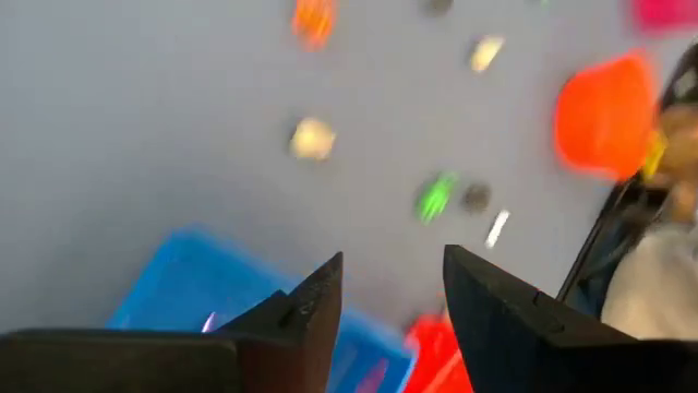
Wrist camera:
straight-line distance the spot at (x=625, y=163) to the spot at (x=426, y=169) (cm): 21.3
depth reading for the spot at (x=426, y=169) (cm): 27.2
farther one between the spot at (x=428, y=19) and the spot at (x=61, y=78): spot at (x=428, y=19)
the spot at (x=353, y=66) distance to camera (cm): 22.6
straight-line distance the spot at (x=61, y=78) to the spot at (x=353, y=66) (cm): 15.1
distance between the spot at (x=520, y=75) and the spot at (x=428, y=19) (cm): 11.8
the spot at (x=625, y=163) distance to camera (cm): 33.4
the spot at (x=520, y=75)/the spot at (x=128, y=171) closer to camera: spot at (x=128, y=171)
